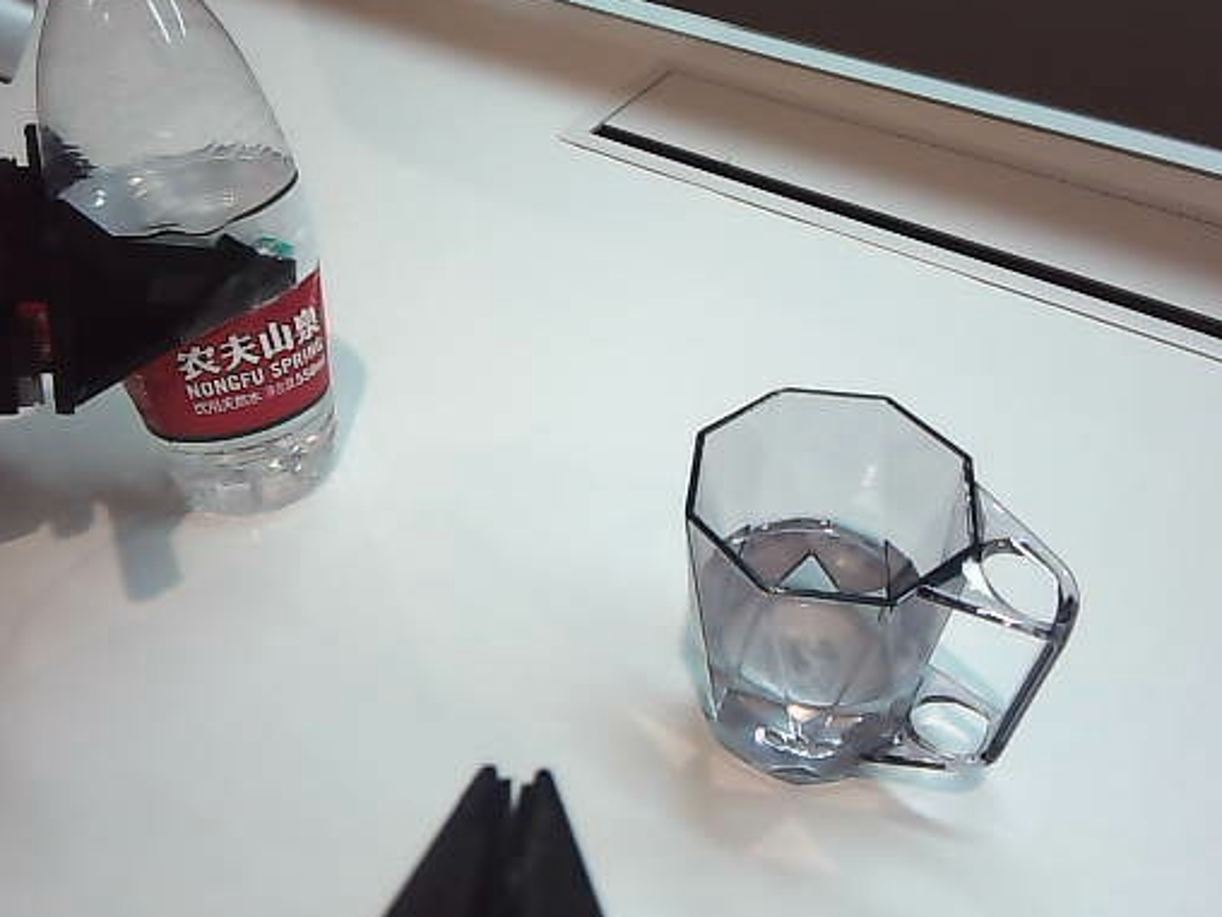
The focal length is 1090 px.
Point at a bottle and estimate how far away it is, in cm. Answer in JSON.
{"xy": [162, 140], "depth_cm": 32.9}
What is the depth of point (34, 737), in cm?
36.0
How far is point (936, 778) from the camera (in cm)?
34.3
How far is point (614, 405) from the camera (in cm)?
47.2
